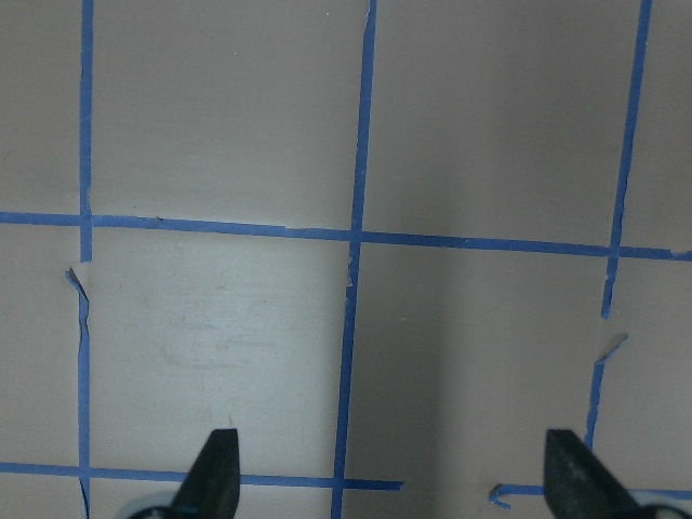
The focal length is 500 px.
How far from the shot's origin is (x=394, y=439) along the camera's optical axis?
18.90 inches

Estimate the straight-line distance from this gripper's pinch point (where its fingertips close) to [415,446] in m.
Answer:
0.347

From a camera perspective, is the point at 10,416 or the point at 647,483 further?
the point at 647,483

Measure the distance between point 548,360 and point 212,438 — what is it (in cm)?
41.0

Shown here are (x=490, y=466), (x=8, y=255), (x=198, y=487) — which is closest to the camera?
(x=198, y=487)

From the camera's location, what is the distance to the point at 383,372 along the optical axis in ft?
1.547

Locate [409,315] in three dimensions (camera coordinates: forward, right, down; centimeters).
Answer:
(46.6, 5.4, 5.3)

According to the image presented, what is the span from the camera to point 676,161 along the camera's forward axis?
0.459m

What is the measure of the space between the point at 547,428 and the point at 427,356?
140 millimetres

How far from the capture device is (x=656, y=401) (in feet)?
1.595

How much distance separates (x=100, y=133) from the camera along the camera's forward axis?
43.6cm

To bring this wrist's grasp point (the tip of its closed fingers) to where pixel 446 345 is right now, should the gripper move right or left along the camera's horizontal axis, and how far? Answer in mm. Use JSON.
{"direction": "right", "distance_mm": 78}

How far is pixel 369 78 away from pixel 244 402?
31.7 centimetres

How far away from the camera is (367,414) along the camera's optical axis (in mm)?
476

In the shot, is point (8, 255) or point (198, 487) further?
point (8, 255)

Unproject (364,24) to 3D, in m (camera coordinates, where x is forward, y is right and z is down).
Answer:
(0.434, 0.012, -0.203)

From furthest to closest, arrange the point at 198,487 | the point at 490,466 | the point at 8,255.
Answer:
the point at 490,466
the point at 8,255
the point at 198,487

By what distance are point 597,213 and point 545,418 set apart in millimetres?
202

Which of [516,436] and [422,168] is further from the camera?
[516,436]

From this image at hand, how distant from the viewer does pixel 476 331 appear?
1.543 ft

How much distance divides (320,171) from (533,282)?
0.223 meters

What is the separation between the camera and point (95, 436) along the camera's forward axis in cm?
46.9

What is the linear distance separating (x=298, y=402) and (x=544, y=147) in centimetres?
32.7

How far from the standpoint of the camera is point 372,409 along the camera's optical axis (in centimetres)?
47.5

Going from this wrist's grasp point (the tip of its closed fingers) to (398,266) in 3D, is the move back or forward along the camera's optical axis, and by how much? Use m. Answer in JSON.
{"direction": "forward", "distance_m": 0.300}

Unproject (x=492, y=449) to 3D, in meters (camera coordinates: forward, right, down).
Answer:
(0.485, 0.138, 0.185)

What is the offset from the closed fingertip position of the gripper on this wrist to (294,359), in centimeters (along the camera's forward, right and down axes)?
(30.7, -6.4, 3.6)
